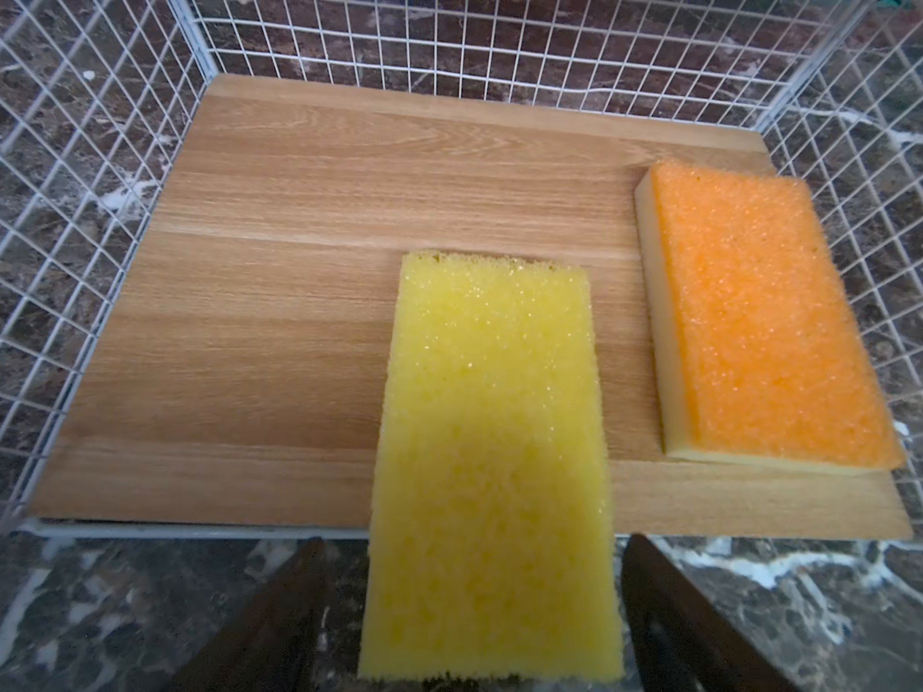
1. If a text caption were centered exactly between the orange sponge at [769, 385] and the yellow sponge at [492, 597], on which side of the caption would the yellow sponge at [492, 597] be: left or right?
left
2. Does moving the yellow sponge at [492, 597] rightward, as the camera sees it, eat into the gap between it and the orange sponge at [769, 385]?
yes
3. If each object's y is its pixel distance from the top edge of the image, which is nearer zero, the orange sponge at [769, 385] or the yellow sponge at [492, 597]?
the orange sponge
